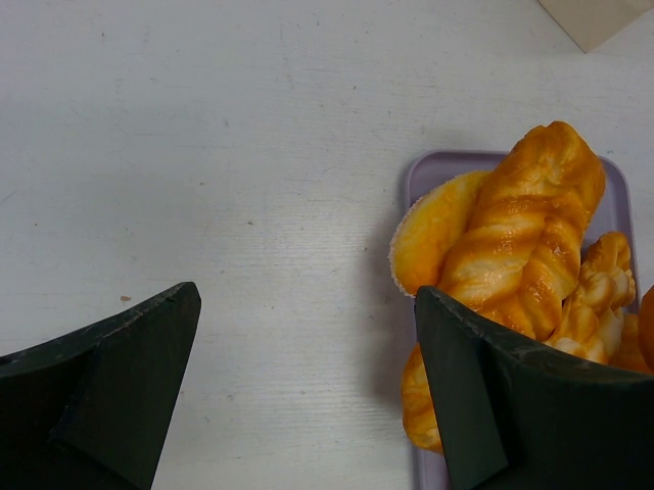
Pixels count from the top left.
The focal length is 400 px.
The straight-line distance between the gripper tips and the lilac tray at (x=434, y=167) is nine inches.
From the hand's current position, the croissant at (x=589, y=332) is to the right.
